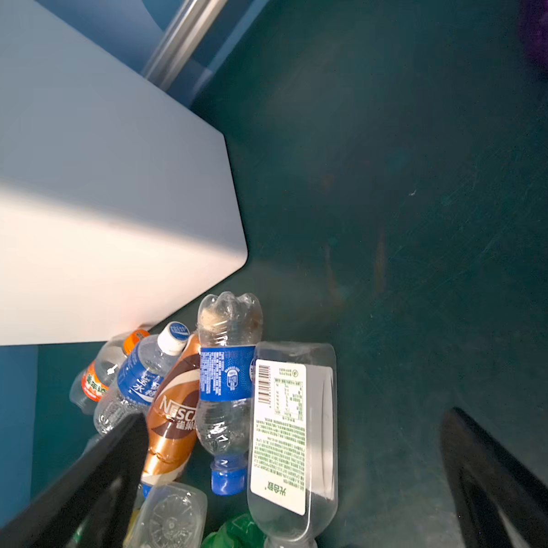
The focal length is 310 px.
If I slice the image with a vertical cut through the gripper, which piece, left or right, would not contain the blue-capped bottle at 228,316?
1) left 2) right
2
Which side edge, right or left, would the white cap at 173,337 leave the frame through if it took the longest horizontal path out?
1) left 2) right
2
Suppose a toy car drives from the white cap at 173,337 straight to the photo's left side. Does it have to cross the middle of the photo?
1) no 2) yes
1
